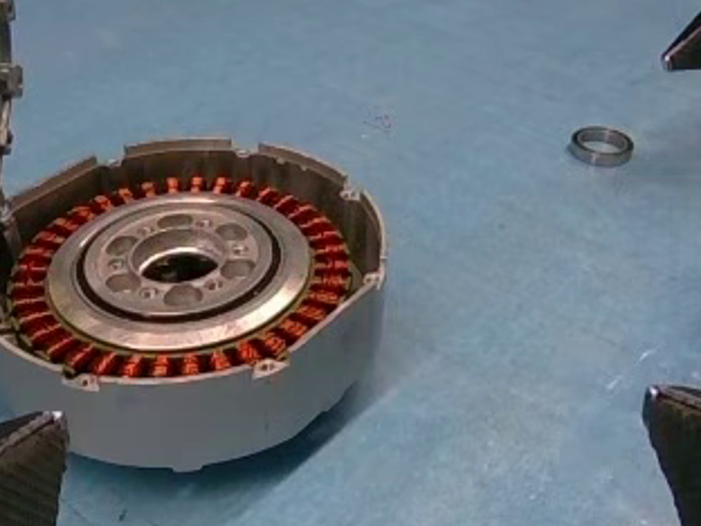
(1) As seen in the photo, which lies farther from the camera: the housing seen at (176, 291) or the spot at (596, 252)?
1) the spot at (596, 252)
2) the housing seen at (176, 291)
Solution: 1
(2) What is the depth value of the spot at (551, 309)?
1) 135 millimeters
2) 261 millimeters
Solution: 2
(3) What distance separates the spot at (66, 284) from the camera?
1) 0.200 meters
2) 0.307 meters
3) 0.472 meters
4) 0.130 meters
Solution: 1
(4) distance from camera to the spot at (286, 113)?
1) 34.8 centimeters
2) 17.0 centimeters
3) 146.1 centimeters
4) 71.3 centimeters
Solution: 1
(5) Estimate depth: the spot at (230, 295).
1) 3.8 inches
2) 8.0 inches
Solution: 2
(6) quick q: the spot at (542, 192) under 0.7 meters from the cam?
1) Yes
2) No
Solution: 1
